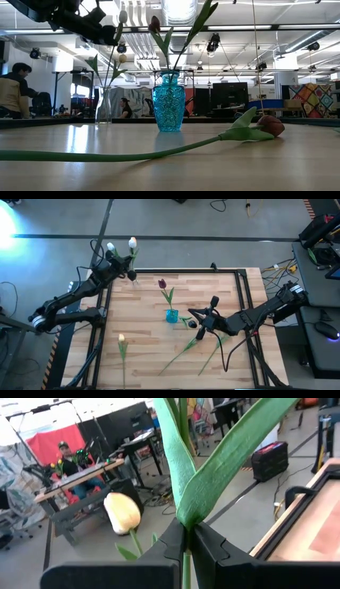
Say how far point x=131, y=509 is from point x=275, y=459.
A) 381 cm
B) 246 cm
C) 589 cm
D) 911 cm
B
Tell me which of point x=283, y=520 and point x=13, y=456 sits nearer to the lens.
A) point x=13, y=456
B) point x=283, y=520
B
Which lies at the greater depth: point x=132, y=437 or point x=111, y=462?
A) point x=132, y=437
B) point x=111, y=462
A
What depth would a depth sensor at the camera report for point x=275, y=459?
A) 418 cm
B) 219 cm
B
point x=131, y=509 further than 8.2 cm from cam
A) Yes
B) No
A
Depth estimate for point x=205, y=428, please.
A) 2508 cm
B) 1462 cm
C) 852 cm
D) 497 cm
D
